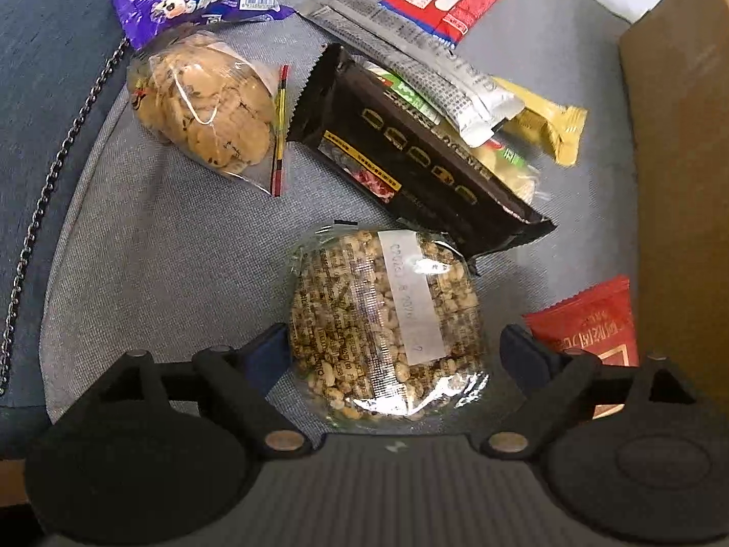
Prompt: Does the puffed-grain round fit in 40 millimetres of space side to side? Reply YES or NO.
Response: NO

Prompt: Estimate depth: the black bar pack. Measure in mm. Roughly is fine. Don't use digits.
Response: one hundred forty-eight millimetres

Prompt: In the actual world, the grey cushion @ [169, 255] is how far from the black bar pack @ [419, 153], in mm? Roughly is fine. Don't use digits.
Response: one hundred twenty-two millimetres

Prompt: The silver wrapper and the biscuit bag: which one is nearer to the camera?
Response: the biscuit bag

